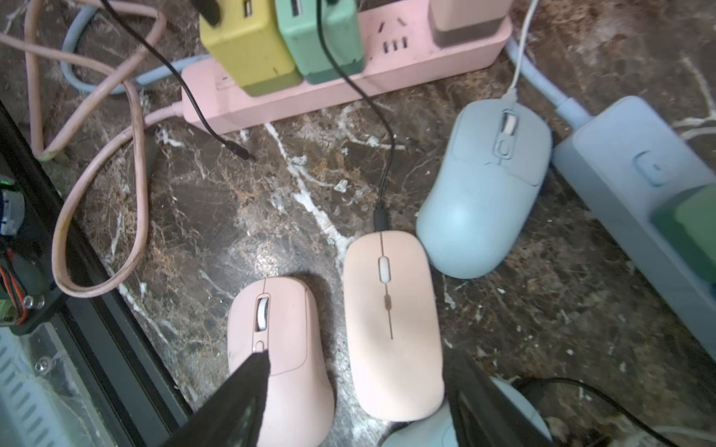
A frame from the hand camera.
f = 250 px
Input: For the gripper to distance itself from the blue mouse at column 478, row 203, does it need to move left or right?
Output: Left
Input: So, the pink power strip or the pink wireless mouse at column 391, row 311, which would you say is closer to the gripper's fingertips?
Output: The pink wireless mouse
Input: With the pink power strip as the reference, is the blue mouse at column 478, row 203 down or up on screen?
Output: Down
